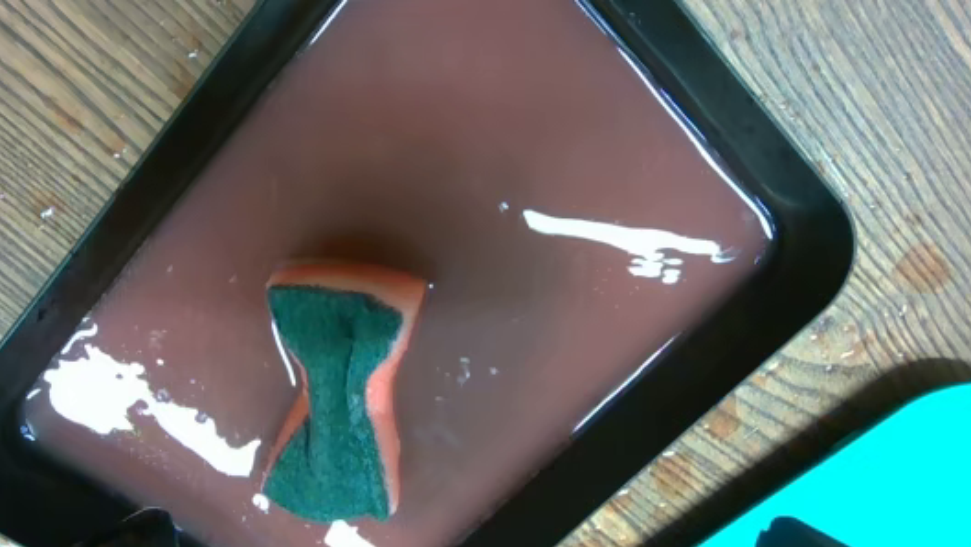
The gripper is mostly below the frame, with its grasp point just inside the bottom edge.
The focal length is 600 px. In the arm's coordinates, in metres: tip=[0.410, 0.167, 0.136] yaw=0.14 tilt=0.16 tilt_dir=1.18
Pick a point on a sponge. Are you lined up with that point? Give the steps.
Sponge: pixel (345, 305)
Going straight down, the gripper lands at: (437, 309)
Offset right in the picture ≈ -0.030 m
Offset up in the picture ≈ 0.010 m
Picture right, in the arm's axes = (cos(yaw), sin(yaw)) = (cos(0.14), sin(0.14)) = (0.990, 0.140)
Picture up, in the arm's axes = (-sin(yaw), cos(yaw)) = (-0.140, 0.990)
Move = offset right × picture right + offset up × picture up = -0.030 × (0.990, 0.140) + 0.010 × (-0.140, 0.990) = (-0.031, 0.006) m
Target = tip + move = (0.410, 0.167) + (-0.031, 0.006) = (0.379, 0.173) m
Distance to move = √((-0.031)² + 0.006²) = 0.032 m
Lined up (within 0.02 m)? 0.032 ≥ 0.02, so no
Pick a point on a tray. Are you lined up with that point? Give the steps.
Tray: pixel (28, 496)
Going straight down, the gripper lands at: (437, 309)
Offset right in the picture ≈ -0.151 m
Offset up in the picture ≈ -0.064 m
Picture right, in the arm's axes = (cos(yaw), sin(yaw)) = (cos(0.14), sin(0.14)) = (0.990, 0.140)
Picture up, in the arm's axes = (-sin(yaw), cos(yaw)) = (-0.140, 0.990)
Move = offset right × picture right + offset up × picture up = -0.151 × (0.990, 0.140) + (-0.064) × (-0.140, 0.990) = (-0.141, -0.085) m
Target = tip + move = (0.410, 0.167) + (-0.141, -0.085) = (0.269, 0.082) m
Distance to move = √((-0.141)² + (-0.085)²) = 0.165 m
Lined up (within 0.02 m)? 0.165 ≥ 0.02, so no
